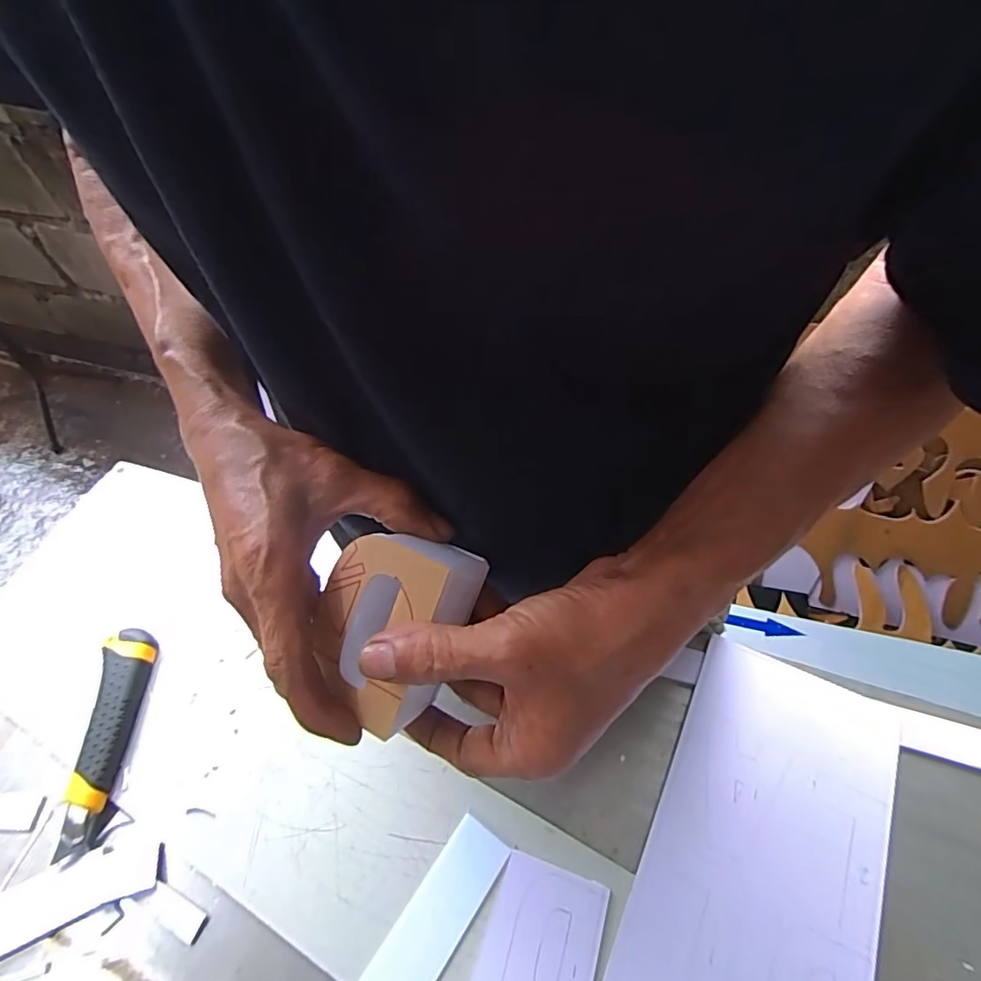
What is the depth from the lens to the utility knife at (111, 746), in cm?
42.1
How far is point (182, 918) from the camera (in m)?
0.36
